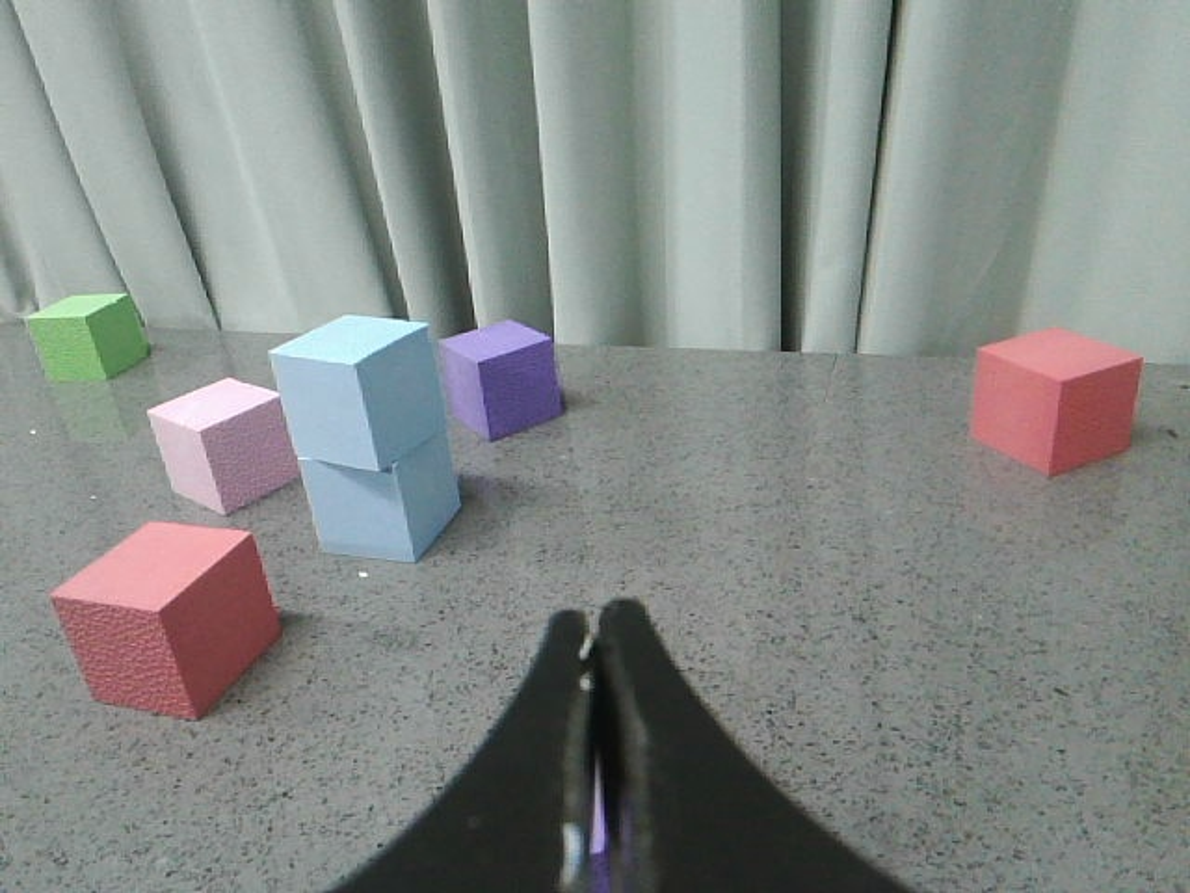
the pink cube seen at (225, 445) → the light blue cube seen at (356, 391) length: 15 centimeters
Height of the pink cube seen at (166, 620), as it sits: 6 centimeters
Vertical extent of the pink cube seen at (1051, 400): 6 centimeters
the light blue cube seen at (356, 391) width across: 8 centimeters
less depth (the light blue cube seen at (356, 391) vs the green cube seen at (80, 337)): The light blue cube
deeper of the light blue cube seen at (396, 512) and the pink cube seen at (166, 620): The light blue cube
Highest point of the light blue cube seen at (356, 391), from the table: 12 centimeters
